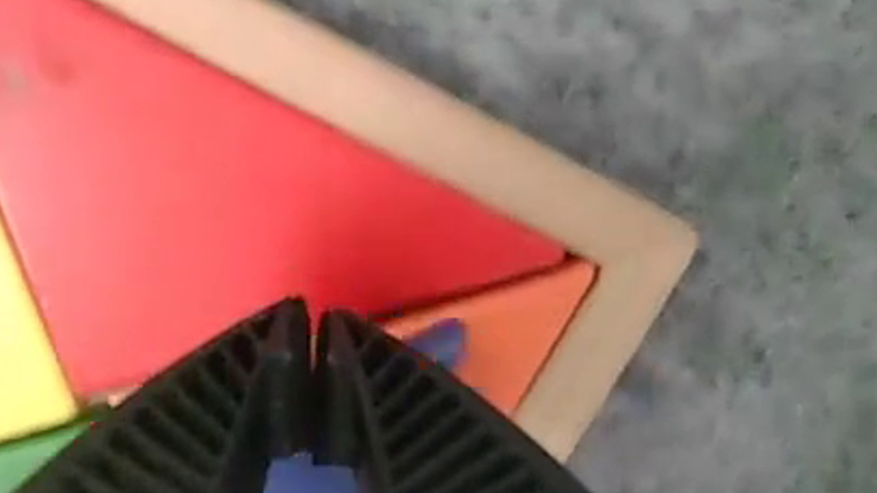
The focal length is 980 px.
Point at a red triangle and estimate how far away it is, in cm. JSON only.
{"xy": [173, 200], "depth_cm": 12.7}
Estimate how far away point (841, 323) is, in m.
0.143
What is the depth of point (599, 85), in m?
0.134
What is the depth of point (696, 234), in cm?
13.1
